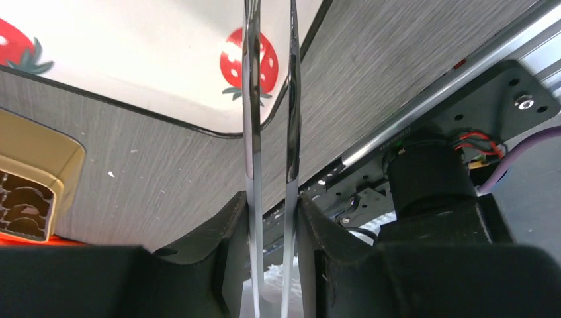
How far in front of the end effector tip, along its axis, is the gold tin seen at (42, 155)?
=> 10 cm
What's the lateral misalignment of the gold tin seen at (42, 155) relative to the jaws?
=> 22 cm to the left
